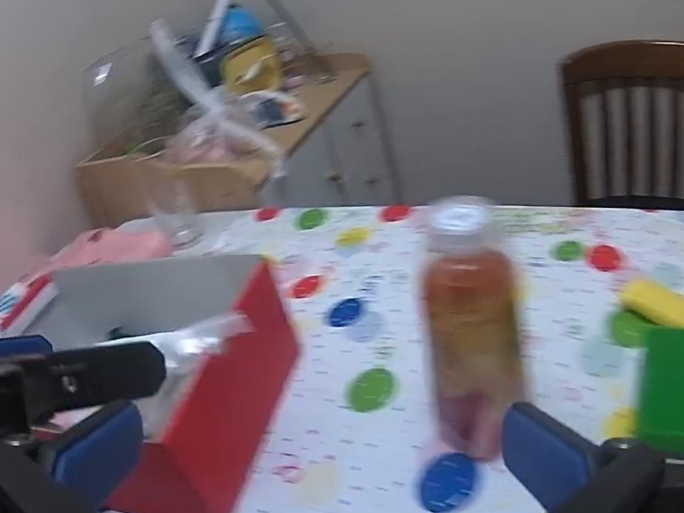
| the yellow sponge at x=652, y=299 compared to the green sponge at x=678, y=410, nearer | The green sponge. |
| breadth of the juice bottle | 5.6 centimetres. |
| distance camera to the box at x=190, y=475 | 37.3 centimetres. |
